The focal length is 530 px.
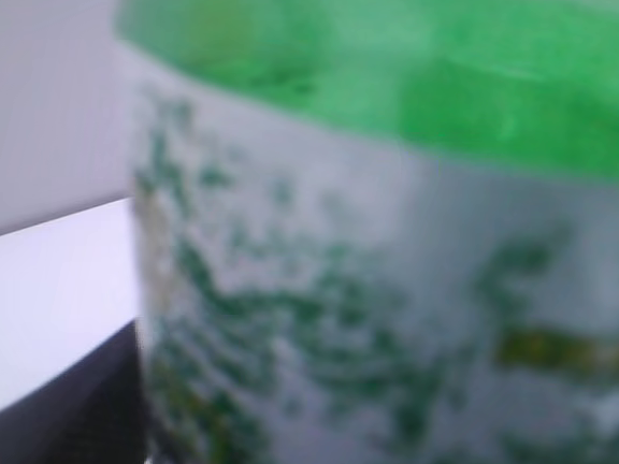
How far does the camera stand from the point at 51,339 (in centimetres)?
20.5

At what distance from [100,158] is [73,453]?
26.1 cm

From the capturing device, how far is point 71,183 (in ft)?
0.99

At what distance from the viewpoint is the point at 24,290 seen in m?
0.23

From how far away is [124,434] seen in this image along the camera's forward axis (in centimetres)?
9.9

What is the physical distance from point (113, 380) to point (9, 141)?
219 mm

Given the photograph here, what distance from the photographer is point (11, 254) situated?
247mm

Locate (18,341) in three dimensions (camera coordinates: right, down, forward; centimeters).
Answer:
(-11.0, 4.1, 20.3)

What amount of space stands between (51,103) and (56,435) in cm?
24.1

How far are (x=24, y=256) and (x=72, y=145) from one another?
0.07 meters

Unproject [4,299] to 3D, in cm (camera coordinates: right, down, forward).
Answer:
(-12.5, 2.7, 22.0)

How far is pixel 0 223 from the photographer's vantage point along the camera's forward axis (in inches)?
10.71

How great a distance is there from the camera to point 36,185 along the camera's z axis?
0.934 ft

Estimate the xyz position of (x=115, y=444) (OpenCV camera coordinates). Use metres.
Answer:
(-0.034, 0.037, 0.095)

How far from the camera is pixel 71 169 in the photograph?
0.30 m

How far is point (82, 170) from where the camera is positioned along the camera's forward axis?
0.30 meters

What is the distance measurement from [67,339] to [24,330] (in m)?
0.02
